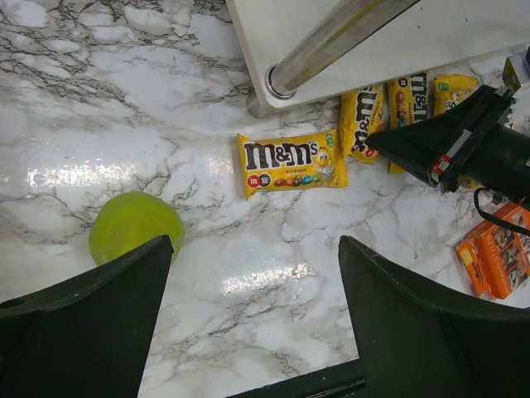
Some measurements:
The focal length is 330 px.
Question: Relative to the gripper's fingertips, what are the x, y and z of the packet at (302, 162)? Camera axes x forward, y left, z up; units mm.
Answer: (180, -42, 60)

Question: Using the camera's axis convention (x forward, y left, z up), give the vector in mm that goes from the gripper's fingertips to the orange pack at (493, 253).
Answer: (282, -311, -49)

